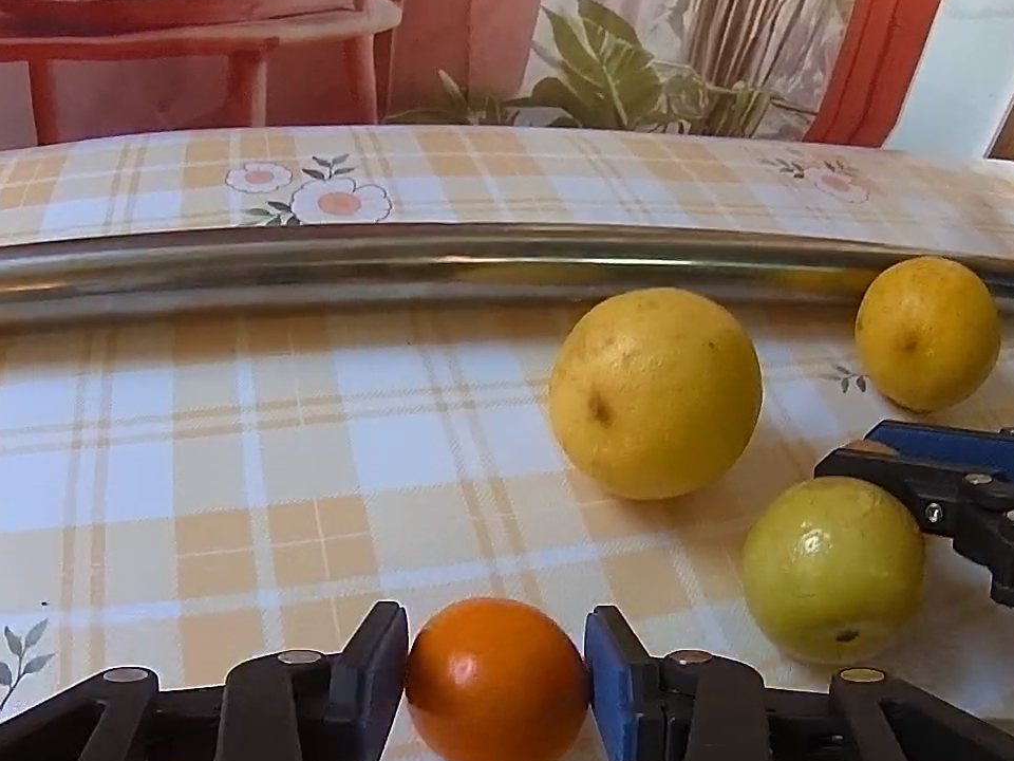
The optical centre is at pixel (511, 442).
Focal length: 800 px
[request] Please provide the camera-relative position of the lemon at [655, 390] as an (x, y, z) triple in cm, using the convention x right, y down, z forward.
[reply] [3.8, -1.1, 18.2]
